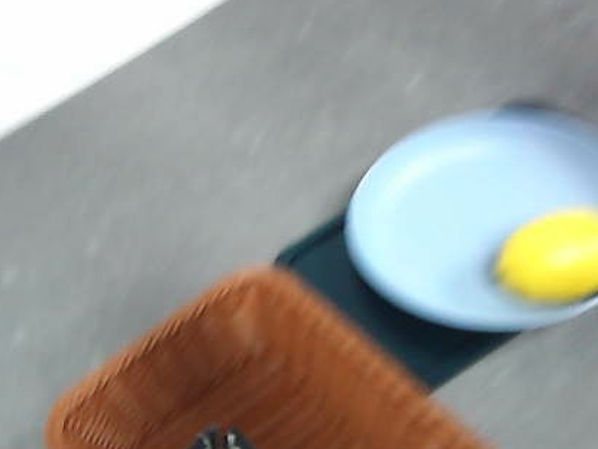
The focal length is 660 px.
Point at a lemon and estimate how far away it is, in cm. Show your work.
Position in the image: (565, 255)
Edges: (551, 213), (579, 298)
Size in pixels = sqrt((579 - 551)^2 + (298 - 213)^2) = 89 px
True size ≈ 5.9 cm
Distance = focal length * true size / size in pixels = 660 * 5.9 / 89 = 43.8 cm
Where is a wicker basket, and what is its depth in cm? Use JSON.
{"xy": [257, 357], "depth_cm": 48.0}
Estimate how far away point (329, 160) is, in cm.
58.4
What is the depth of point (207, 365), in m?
0.473
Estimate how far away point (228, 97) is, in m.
0.667
